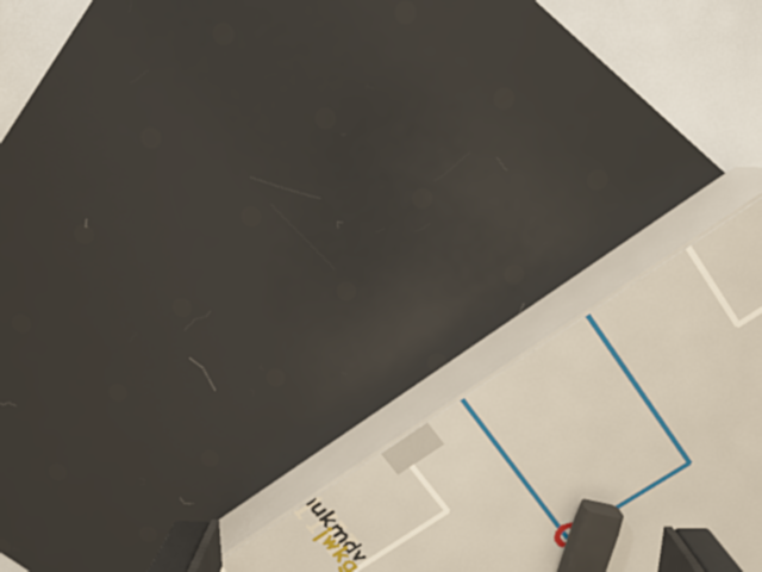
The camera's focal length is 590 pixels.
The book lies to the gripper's right.
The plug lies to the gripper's right.
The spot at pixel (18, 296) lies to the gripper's left.
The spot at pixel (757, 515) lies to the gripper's right.
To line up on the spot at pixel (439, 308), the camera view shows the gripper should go up.
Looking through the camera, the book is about seven inches away.
